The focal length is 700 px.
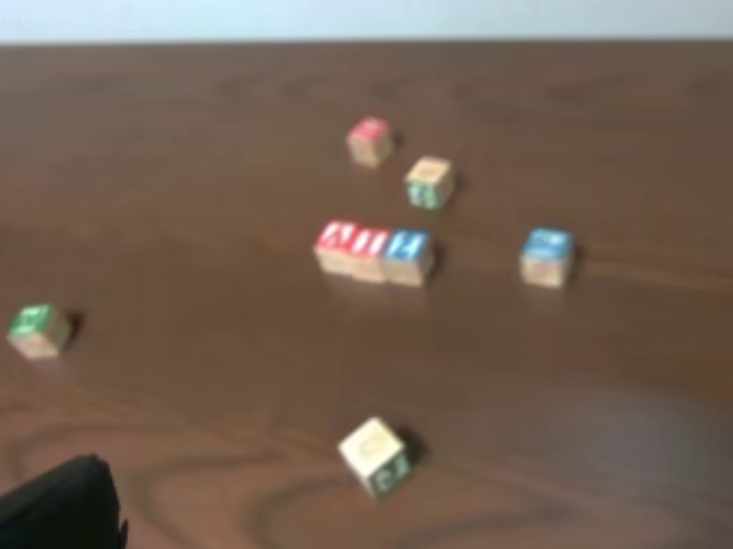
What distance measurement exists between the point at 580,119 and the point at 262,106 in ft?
1.16

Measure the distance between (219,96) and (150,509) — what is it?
50.4 cm

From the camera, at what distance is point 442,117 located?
0.70m

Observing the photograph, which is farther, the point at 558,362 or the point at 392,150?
the point at 392,150

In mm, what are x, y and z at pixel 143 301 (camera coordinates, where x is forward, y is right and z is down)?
(629, -187, 22)

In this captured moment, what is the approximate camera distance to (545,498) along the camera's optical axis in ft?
1.37

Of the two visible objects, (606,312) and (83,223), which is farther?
(83,223)

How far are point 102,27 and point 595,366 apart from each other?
2.928 ft

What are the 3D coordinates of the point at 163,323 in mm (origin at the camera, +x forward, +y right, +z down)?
(604, -164, 39)

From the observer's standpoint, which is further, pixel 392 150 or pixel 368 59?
pixel 368 59

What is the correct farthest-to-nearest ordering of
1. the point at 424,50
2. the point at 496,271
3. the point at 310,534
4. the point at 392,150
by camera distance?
the point at 424,50, the point at 392,150, the point at 496,271, the point at 310,534

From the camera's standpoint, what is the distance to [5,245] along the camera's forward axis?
734 mm

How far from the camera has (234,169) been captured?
72.7cm

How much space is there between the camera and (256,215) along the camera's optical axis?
0.67 meters

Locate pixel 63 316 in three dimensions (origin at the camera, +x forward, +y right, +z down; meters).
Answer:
(0.641, -0.258, 0.035)

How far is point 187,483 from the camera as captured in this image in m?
0.49

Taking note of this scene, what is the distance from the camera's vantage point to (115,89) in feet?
2.98

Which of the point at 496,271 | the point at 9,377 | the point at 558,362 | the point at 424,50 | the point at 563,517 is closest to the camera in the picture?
the point at 563,517

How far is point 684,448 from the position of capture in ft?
1.36

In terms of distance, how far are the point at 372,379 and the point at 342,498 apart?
8.9cm

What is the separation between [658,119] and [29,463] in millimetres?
589

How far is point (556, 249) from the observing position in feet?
1.67

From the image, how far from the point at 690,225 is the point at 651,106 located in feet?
0.53
